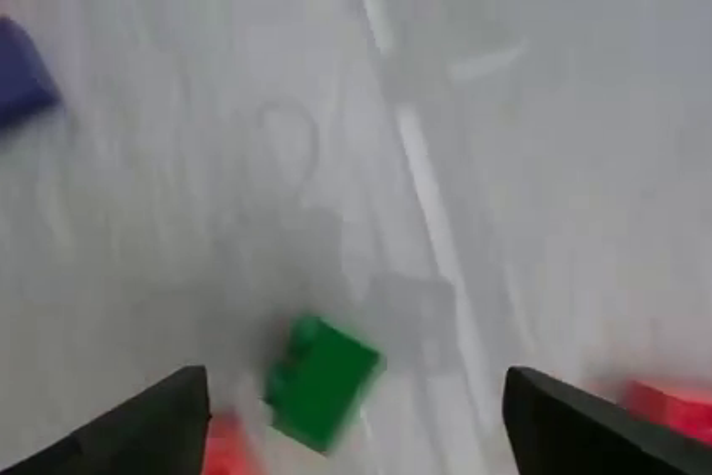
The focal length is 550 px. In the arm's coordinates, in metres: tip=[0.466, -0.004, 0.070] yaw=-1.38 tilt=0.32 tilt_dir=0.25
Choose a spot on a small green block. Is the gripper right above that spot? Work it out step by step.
Small green block: at (322, 381)
Going straight down, the gripper lands at: (346, 362)
Gap right in the picture ≈ -0.006 m
Gap up in the picture ≈ -0.006 m
Picture right, in the arm's axes = (cos(yaw), sin(yaw)) = (cos(-1.38), sin(-1.38)) = (0.190, -0.982)
Picture up, in the arm's axes = (-sin(yaw), cos(yaw)) = (0.982, 0.190)
Move = gap right * picture right + gap up * picture up = -0.006 * (0.190, -0.982) + (-0.006) * (0.982, 0.190) = (-0.007, 0.005) m
Target = tip + move = (0.466, -0.004) + (-0.007, 0.005) = (0.459, 0.001) m
Distance to move = sqrt((-0.007)^2 + 0.005^2) = 0.009 m
Lined up (within 0.02 m)? 0.009 < 0.02, so yes
